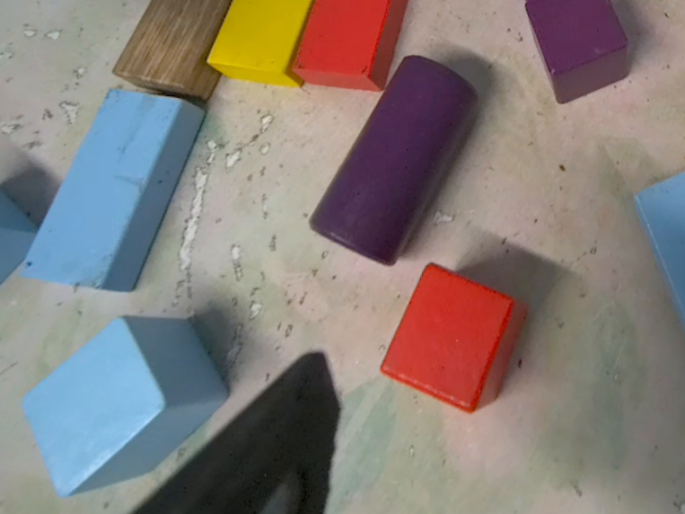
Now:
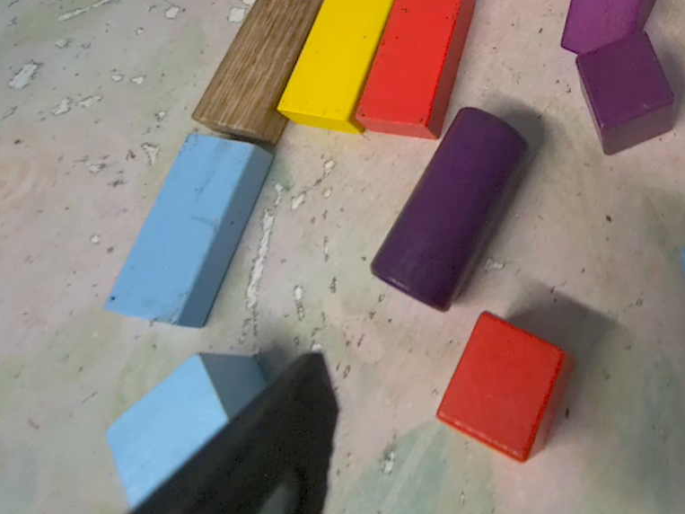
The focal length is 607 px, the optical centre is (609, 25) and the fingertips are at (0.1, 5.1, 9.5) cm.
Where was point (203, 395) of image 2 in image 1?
[128, 359]
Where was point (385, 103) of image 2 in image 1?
[325, 54]
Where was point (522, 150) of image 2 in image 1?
[471, 100]
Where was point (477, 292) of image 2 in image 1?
[424, 245]
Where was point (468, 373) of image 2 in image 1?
[413, 325]
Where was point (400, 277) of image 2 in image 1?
[342, 231]
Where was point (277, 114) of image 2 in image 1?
[208, 67]
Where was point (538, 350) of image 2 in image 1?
[486, 300]
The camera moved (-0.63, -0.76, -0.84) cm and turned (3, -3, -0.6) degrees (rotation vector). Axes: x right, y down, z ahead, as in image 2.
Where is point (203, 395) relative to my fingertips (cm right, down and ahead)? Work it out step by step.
Match in image 1: (128, 359)
Lens distortion: small
Without the rotation = (128, 359) rotated by (-3, 3, 0.6) degrees = (161, 382)
Shift in x = 161 - 203 = -42 px
Pixels from centre = 161 - 609 = -448 px
Depth = (focal length × move right - pixels from centre × move ahead) / shift = (607 × (-0.63) - (-448) × (-0.84)) / (-42) = (-382.41 - 376.32) / (-42) = -758.73 / (-42) = 18.1 cm
Right of the camera ≈ -12.2 cm
Down from the camera ≈ 10.3 cm
Offset = (right, down, depth) - fingertips = (-12.2, 10.3, 18.1) - (0.1, 5.1, 9.5) = (-12.3, 5.2, 8.6) cm
Between the fingers? no
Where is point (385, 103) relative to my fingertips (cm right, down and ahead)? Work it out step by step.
Match in image 1: (325, 54)
Lens distortion: small
Without the rotation = (325, 54) rotated by (-3, 3, 0.6) degrees = (361, 82)
Shift in x = 361 - 385 = -24 px
Pixels from centre = 361 - 609 = -248 px
Depth = (focal length × move right - pixels from centre × move ahead) / shift = (607 × (-0.63) - (-248) × (-0.84)) / (-24) = (-382.41 - 208.32) / (-24) = -590.73 / (-24) = 24.6 cm
Right of the camera ≈ -9.1 cm
Down from the camera ≈ 3.0 cm
Offset = (right, down, depth) - fingertips = (-9.1, 3.0, 24.6) - (0.1, 5.1, 9.5) = (-9.2, -2.1, 15.1) cm
Between the fingers? no
